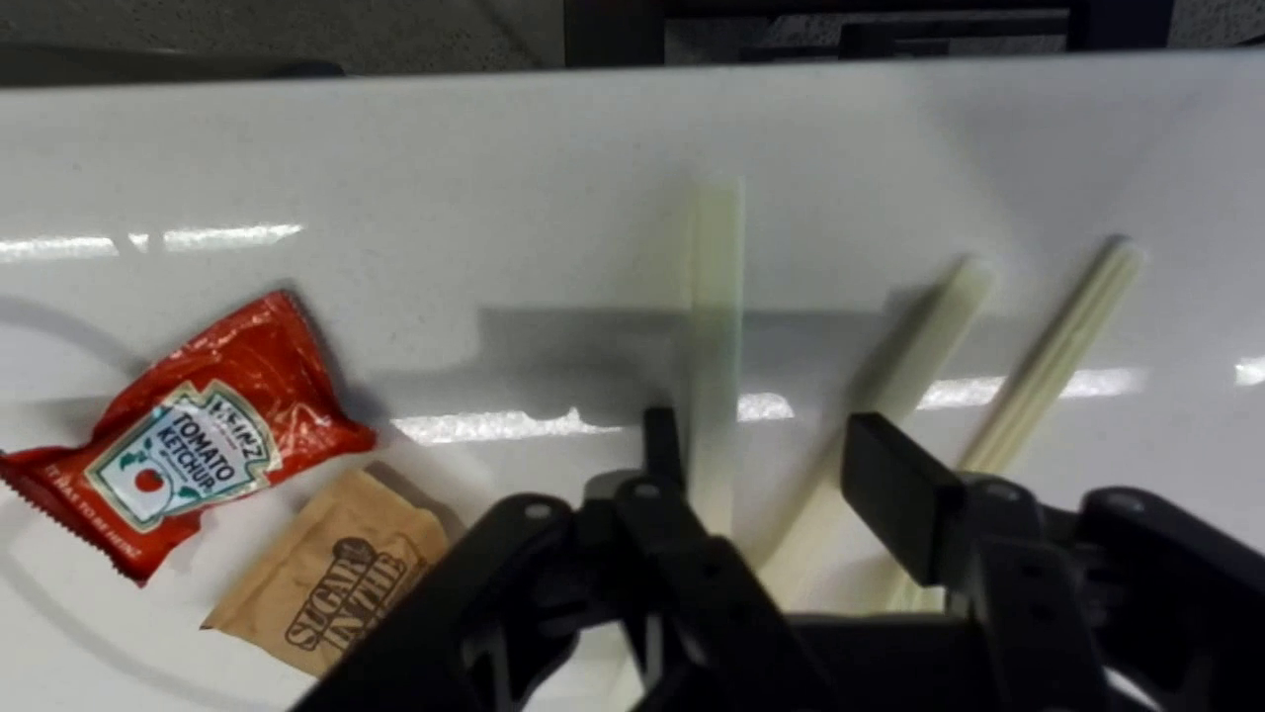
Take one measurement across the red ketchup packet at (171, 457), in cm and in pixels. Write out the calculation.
Actual size ≈ 6.1 cm
Edge pixels: (60, 524), (328, 365)
Size in the image = √((328 − 60)² + (524 − 365)²) = 312 px
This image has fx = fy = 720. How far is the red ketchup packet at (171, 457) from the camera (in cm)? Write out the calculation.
Distance = focal length × actual size ÷ size in the image = 720 × 6.1 ÷ 312 = 14.1 cm
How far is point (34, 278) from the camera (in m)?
0.143
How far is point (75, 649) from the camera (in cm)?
17.4
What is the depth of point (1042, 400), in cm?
17.5
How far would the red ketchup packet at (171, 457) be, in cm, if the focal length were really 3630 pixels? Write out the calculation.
Distance = focal length × actual size ÷ size in the image = 3630 × 6.1 ÷ 312 = 71.0 cm
